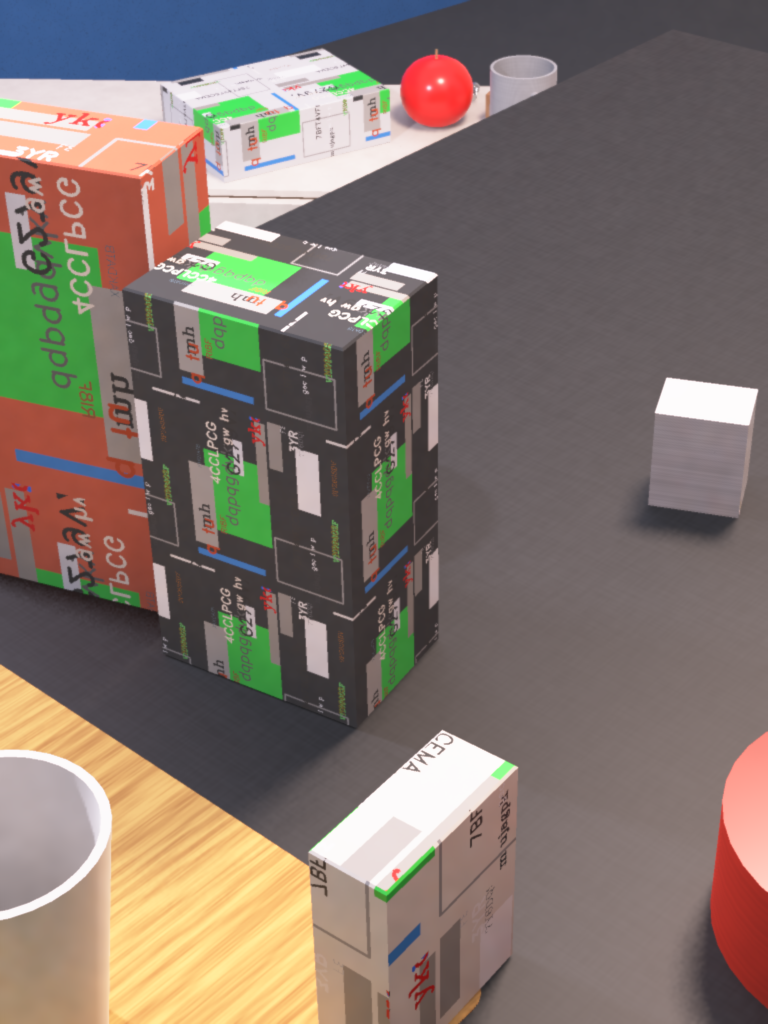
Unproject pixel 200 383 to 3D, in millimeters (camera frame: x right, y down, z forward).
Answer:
(-67, -47, 647)

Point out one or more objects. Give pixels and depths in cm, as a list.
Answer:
- block (702, 447): 79.9 cm

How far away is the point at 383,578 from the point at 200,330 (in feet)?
0.396

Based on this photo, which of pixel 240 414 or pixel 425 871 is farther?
pixel 240 414

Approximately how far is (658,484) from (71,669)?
279mm

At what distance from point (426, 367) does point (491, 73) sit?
1.329m

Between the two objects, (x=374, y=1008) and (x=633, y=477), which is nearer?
(x=374, y=1008)

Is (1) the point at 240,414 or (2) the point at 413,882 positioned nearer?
(2) the point at 413,882

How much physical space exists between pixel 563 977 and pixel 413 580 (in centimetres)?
17.7

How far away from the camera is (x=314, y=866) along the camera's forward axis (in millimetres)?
527

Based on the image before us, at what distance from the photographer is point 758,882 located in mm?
563

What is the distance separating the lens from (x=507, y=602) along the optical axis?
765 millimetres

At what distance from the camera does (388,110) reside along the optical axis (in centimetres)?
200.5

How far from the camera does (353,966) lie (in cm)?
53.9

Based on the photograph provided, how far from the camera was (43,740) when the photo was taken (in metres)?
0.696

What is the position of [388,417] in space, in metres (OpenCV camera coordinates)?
(0.002, -0.034, 0.646)

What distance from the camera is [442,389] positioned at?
91.5 centimetres

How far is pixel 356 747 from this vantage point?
69.0 cm
